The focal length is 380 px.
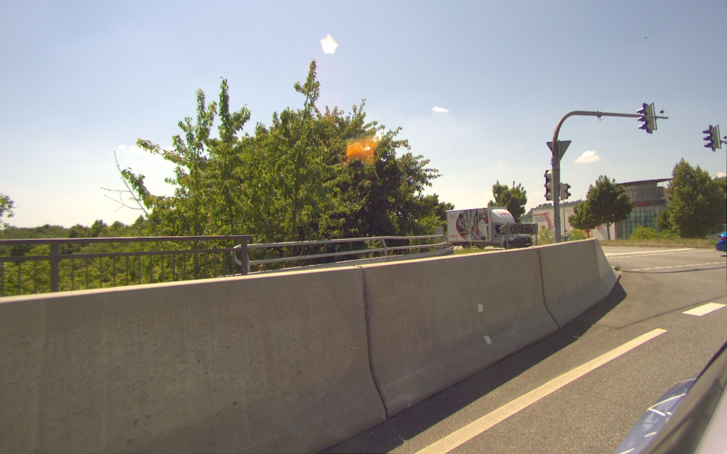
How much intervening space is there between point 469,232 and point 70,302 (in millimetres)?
27822

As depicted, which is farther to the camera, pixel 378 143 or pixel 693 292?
pixel 378 143

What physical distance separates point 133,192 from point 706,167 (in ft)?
170

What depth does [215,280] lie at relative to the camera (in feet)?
17.3

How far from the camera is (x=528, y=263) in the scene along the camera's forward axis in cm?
522

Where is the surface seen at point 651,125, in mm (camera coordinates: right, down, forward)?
(13454, -4324, 17274)

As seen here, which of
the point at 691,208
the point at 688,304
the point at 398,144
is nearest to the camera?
the point at 688,304

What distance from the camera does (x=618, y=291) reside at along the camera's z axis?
26.4 feet

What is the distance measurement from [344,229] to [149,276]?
5980 mm

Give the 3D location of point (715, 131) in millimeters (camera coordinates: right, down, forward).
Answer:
(19157, -4708, 20194)

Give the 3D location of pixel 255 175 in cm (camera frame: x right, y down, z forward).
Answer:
(-279, -123, 1013)

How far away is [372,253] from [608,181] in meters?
48.0

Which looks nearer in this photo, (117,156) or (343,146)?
(117,156)

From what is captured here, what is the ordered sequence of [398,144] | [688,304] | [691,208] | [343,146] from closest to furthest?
1. [688,304]
2. [343,146]
3. [398,144]
4. [691,208]

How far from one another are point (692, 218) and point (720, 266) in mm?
34773

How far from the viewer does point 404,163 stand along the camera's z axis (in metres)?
14.5

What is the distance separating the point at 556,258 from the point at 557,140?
9455 millimetres

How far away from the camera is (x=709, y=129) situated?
20247 millimetres

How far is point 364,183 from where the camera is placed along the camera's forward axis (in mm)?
12827

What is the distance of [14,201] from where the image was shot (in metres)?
5.97

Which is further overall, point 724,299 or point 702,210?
point 702,210

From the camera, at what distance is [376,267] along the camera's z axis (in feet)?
26.9

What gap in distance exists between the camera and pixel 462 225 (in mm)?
31198
